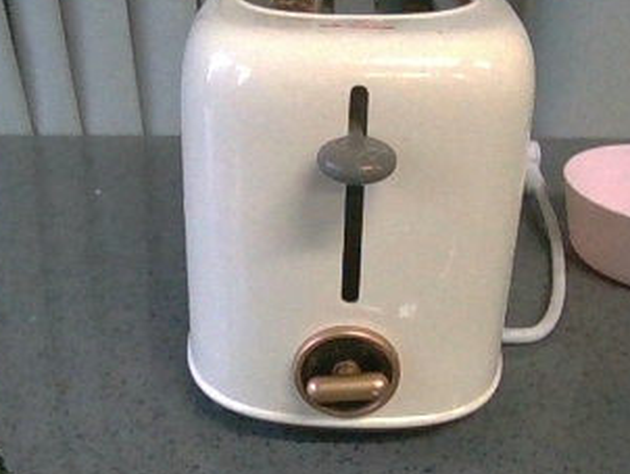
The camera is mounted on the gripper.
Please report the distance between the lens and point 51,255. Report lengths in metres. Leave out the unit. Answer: 0.470
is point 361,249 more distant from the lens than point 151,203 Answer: No
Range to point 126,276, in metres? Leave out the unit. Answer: 0.451
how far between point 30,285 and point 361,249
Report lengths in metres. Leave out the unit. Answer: 0.239
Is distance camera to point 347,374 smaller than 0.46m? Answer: Yes
